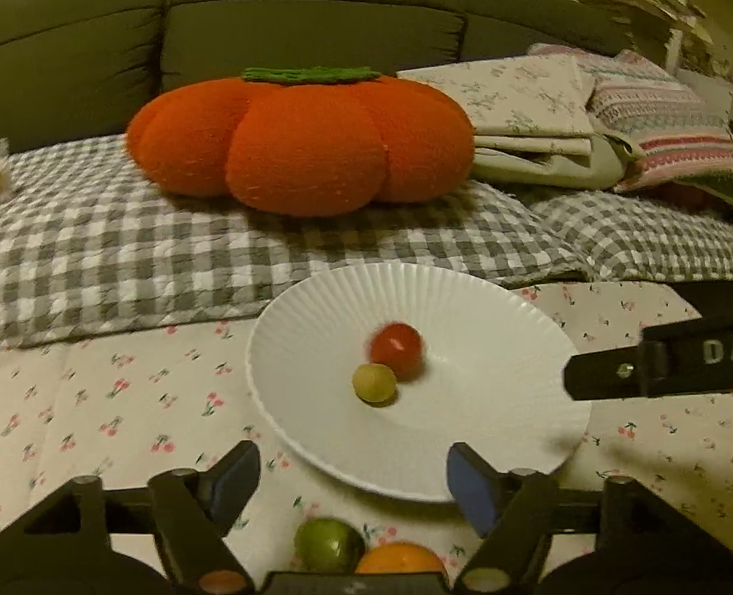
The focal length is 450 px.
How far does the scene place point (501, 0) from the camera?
796mm

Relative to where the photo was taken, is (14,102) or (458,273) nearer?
(458,273)

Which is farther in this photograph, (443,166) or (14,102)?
(14,102)

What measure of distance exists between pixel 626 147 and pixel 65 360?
0.679 meters

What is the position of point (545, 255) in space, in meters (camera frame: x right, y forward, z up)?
(0.170, 0.404, 0.043)

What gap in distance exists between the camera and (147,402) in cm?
25.7

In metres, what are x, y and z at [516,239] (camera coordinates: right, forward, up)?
(0.147, 0.423, 0.059)

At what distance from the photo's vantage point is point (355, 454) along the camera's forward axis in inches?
8.21

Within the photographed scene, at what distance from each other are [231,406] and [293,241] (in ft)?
0.501

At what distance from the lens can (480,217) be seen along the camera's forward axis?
436mm

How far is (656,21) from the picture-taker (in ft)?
2.764

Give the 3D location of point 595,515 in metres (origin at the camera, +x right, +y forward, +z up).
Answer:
(0.050, 0.078, -0.045)

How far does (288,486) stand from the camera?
21.7cm

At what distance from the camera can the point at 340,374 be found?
27.8cm

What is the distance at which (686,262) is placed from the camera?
486 millimetres

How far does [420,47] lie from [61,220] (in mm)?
701

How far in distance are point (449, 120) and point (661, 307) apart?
0.930 ft

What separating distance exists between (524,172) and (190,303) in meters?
0.452

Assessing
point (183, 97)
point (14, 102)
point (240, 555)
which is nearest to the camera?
point (240, 555)

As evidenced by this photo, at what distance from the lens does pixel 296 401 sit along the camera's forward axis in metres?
0.235

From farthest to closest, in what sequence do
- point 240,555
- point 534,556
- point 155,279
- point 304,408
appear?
point 155,279 > point 304,408 > point 240,555 > point 534,556

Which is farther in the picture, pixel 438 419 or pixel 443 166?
pixel 443 166

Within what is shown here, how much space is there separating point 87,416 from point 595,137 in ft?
2.126
